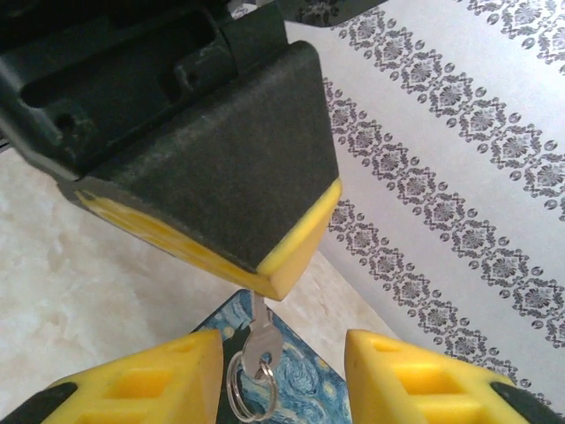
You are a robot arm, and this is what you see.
**Question:** distance left right from fingers to the key near <258, 340>? Use meters. Digits only. Positive means right.
**Answer:** -0.008

**Question:** By how much should the gripper move forward to bring its tips level with the key near <258, 340>? Use meters. Digits only.
**Answer:** 0.013

